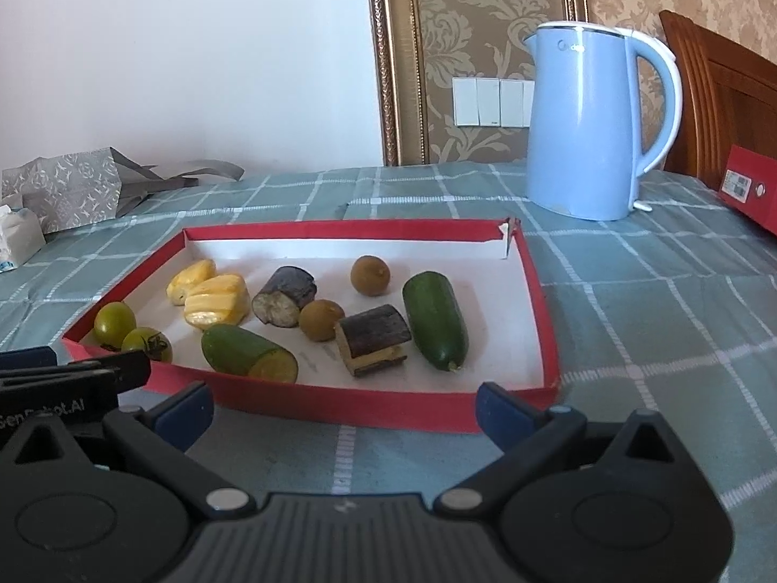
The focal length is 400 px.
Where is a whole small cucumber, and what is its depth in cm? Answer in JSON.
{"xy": [435, 319], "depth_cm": 22.2}
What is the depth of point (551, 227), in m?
0.386
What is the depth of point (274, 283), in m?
0.265
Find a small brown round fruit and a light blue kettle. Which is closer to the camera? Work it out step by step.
Small brown round fruit: pixel (370, 274), depth ≈ 28.8 cm
Light blue kettle: pixel (587, 160), depth ≈ 37.4 cm
Compare the depths: 28.8 < 37.4
Answer: small brown round fruit
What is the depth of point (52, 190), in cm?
52.8
